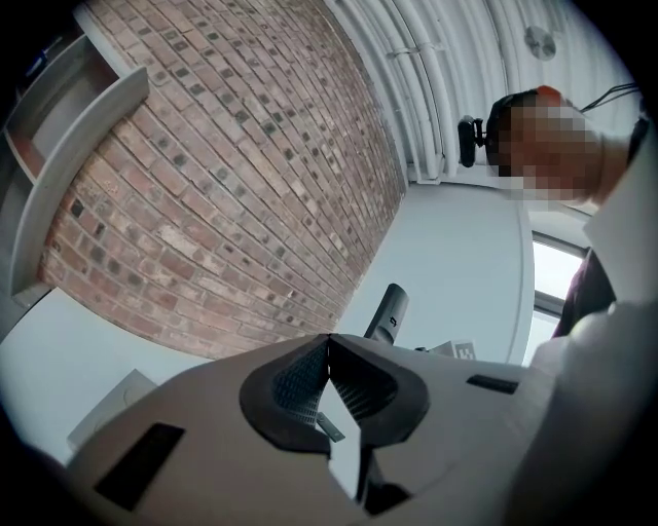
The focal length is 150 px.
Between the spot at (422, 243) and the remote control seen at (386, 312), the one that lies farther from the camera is the spot at (422, 243).
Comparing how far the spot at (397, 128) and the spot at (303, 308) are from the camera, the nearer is the spot at (303, 308).
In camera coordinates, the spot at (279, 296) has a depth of 64 cm.
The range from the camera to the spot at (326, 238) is 76 cm.
